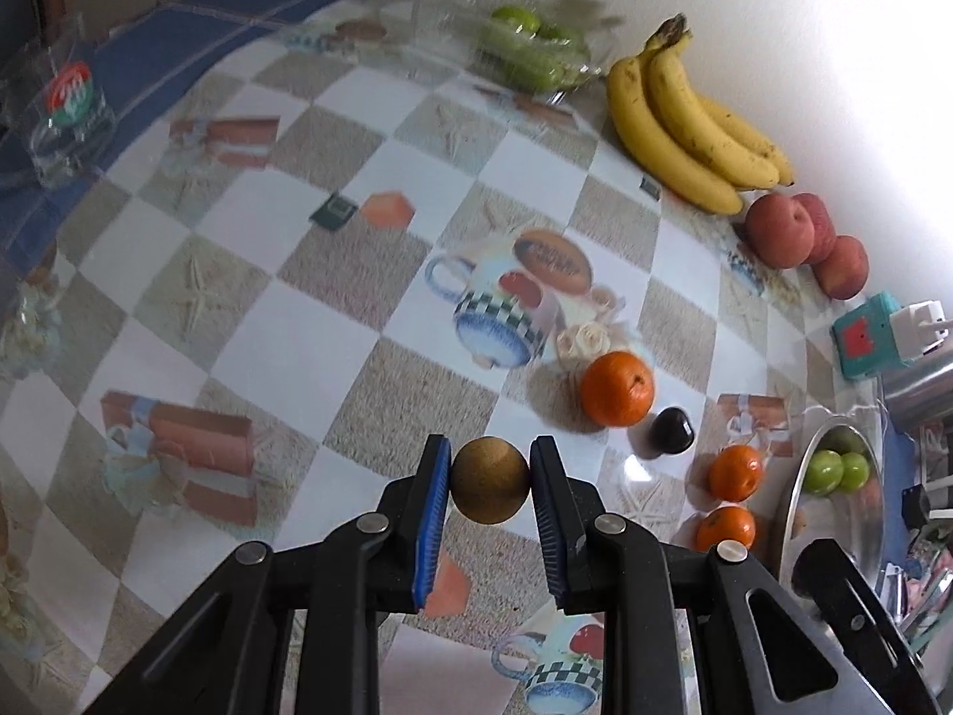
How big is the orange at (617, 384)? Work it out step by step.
True span ~ 3.8 cm
Edge pixels: (617, 351), (617, 426)
Span in the image = 426 - 351 = 75 px
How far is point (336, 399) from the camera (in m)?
0.18
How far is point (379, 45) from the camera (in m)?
0.28
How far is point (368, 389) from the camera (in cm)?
18.4
